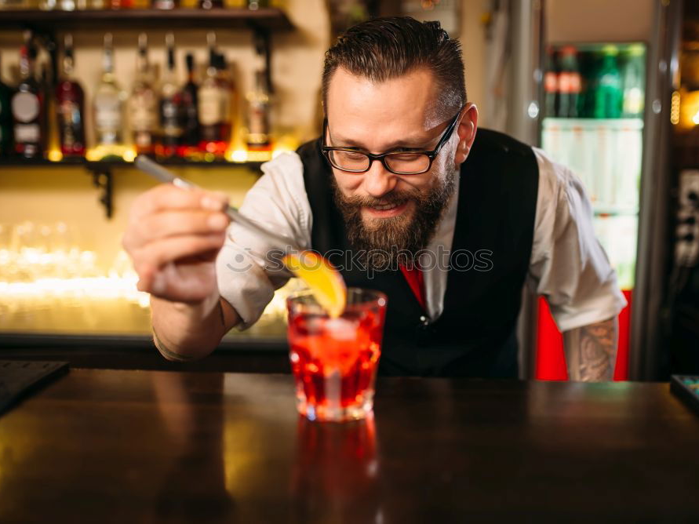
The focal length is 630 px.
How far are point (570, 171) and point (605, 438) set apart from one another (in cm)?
85

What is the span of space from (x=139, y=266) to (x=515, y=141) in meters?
0.98

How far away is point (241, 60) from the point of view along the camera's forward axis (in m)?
2.58

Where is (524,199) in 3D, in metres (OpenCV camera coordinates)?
(0.37, -0.13, 1.34)

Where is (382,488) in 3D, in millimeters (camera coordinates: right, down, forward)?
(30, 207, 581)

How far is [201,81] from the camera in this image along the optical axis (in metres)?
2.58

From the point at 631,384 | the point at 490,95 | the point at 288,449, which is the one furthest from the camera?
the point at 490,95

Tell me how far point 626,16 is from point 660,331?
1.26 metres

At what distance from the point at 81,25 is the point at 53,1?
5.4 inches

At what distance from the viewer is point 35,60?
250 cm

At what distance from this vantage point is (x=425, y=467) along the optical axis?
24.5 inches

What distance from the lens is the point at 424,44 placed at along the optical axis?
1.12 metres

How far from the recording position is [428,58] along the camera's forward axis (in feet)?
3.61

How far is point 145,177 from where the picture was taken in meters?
2.70

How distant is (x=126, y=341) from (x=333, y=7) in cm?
165

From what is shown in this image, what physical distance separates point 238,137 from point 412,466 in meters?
2.18

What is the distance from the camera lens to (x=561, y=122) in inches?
101

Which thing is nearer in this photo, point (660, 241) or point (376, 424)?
point (376, 424)

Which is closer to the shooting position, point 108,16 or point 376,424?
point 376,424

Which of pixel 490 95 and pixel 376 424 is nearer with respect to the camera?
pixel 376 424

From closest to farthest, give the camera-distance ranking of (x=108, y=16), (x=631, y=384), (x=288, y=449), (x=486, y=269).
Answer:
(x=288, y=449)
(x=631, y=384)
(x=486, y=269)
(x=108, y=16)

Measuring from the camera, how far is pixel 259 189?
4.27 feet

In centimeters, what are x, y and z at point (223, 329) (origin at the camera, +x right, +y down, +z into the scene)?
(-22, 12, 109)
